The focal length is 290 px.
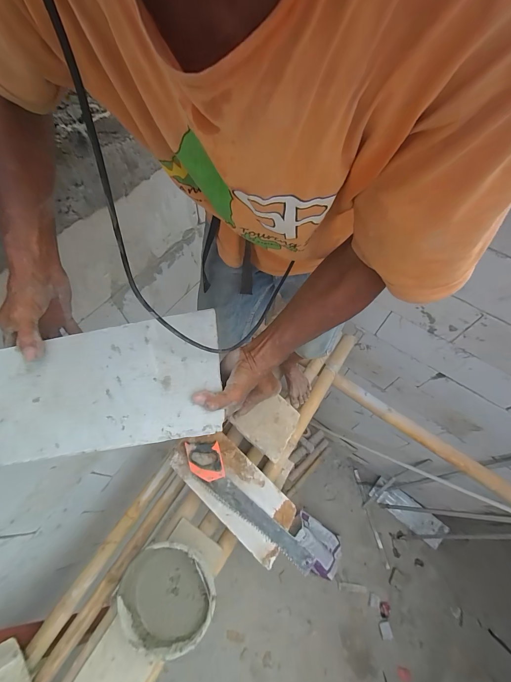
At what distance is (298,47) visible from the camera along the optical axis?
0.150 meters

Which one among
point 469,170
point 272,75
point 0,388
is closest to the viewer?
point 272,75

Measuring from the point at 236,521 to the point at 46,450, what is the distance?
2.678 ft

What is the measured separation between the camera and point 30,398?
337mm

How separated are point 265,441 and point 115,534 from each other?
0.654 meters

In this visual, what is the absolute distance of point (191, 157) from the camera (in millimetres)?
258

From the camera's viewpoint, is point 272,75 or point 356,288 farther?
point 356,288

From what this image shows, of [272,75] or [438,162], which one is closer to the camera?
[272,75]

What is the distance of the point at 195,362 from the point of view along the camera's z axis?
41.0 cm

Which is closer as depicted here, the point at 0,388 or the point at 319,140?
the point at 319,140

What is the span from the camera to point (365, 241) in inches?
11.17

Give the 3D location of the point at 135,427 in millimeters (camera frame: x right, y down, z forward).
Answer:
(-154, 112, 368)

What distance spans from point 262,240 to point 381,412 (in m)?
1.148

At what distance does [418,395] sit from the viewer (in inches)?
60.49

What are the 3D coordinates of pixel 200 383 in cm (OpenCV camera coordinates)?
(-7.8, 6.1, 40.7)

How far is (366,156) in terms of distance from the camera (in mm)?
200

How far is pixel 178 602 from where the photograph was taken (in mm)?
847

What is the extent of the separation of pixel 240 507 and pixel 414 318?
98.6 cm

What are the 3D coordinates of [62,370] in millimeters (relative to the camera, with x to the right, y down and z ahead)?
(-238, 36, 352)

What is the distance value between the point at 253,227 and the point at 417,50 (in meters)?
0.202

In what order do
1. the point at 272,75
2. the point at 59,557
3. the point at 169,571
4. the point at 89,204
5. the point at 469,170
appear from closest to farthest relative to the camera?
the point at 272,75
the point at 469,170
the point at 89,204
the point at 169,571
the point at 59,557

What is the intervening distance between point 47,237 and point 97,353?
16.1 cm

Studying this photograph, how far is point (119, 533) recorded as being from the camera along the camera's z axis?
3.495 ft
